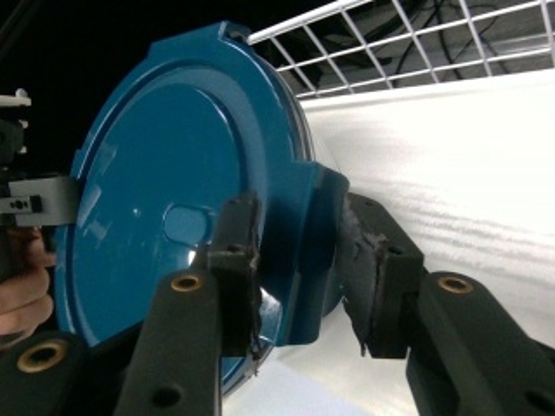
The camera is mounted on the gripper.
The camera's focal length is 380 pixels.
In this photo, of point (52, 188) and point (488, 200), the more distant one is point (488, 200).
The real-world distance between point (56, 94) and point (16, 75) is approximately 4.1 in.
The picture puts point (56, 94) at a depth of 41.1 in.
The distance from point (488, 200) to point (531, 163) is 1.9 in.
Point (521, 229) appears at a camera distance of 12.2 in.
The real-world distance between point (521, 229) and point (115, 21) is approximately 49.1 in.
